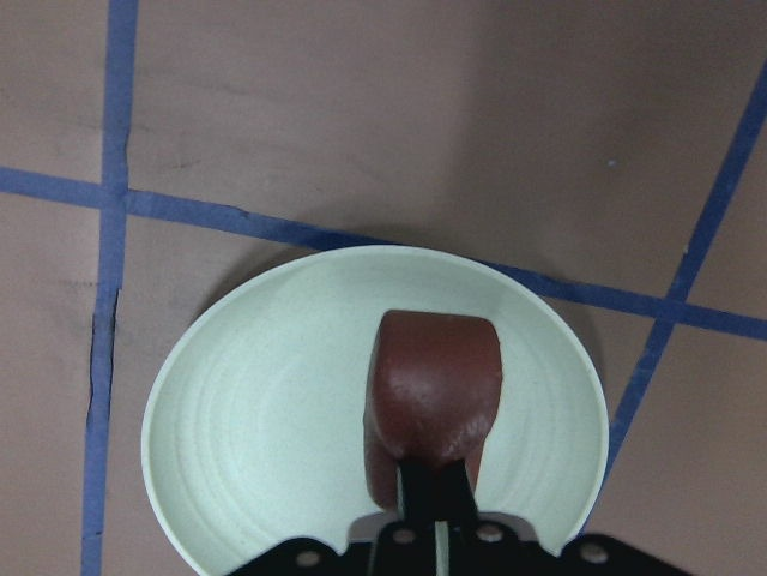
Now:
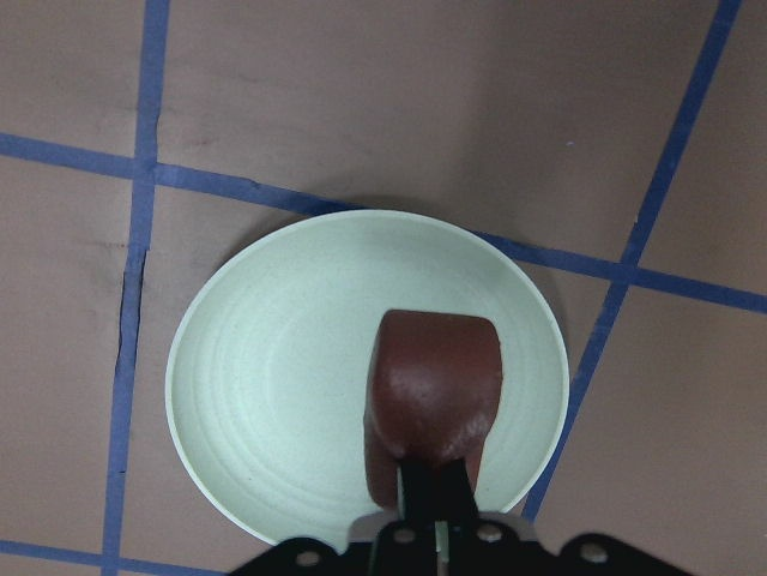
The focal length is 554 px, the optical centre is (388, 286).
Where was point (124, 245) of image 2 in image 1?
[92, 284]
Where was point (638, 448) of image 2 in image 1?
[680, 501]
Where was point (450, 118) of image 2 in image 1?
[471, 134]
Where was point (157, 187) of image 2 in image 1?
[129, 218]
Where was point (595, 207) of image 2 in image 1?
[638, 235]
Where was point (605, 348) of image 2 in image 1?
[646, 393]
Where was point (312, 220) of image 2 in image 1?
[310, 257]
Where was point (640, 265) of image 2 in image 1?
[689, 301]
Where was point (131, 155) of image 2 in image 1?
[97, 180]
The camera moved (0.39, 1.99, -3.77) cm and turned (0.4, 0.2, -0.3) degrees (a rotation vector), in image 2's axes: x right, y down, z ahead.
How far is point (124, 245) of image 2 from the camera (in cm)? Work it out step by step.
In image 1: (92, 284)
Lens distortion: small
Corrected for the turn = (92, 284) rotated by (-0.4, -0.2, 0.3) degrees = (90, 286)
Shift in y = 286 - 245 = 41 px
Pixels from centre = 286 - 286 = 0 px
Depth = (focal length × move down - pixels from centre × move ahead) / shift = (554 × 1.99 - 0 × (-3.77)) / 41 = (1102.46 - 0) / 41 = 1102.46 / 41 = 26.9 cm
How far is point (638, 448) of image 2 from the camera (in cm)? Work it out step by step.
In image 1: (680, 501)
Lens distortion: small
Corrected for the turn = (680, 501) rotated by (-0.4, -0.2, 0.3) degrees = (677, 507)
Shift in y = 507 - 448 = 59 px
Pixels from centre = 507 - 286 = 221 px
Depth = (focal length × move down - pixels from centre × move ahead) / shift = (554 × 1.99 - 221 × (-3.77)) / 59 = (1102.46 - (-833.17)) / 59 = 1935.63 / 59 = 32.8 cm
